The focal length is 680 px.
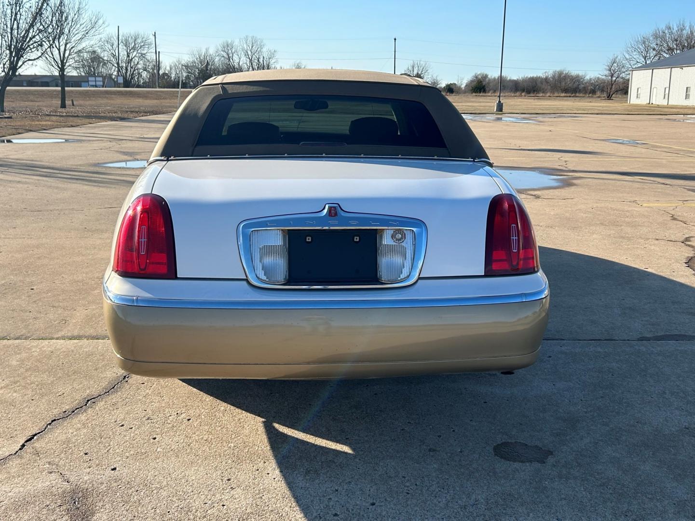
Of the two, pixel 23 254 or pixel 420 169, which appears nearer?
pixel 420 169

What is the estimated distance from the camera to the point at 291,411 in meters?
3.27

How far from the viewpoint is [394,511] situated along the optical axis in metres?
2.47

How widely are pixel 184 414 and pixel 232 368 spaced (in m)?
0.74

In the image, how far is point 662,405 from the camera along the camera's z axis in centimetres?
332

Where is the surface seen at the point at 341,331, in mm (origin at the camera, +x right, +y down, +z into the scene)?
(-24, 271, 2568)

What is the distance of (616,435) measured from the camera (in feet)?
9.95

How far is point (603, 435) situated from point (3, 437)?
8.72 feet

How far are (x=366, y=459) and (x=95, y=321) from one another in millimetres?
2375

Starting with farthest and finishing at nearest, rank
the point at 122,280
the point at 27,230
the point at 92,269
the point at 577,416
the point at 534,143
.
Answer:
the point at 534,143
the point at 27,230
the point at 92,269
the point at 577,416
the point at 122,280

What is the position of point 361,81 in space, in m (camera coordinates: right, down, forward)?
(0.08, -0.97, 3.65)

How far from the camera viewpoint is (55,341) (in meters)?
4.06

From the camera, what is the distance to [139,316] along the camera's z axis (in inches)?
102

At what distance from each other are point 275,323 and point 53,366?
1810 millimetres

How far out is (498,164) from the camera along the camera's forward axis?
45.8 ft

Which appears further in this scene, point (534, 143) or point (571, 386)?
point (534, 143)

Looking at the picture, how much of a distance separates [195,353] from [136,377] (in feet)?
3.96

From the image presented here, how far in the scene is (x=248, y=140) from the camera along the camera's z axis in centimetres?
353

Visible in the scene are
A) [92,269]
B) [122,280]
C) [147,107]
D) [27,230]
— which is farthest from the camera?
[147,107]

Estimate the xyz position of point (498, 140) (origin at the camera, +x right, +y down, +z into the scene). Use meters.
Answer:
(4.64, -3.70, 20.75)

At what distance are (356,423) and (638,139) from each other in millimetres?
20899

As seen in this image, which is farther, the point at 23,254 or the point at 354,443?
the point at 23,254

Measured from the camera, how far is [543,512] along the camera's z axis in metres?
2.47
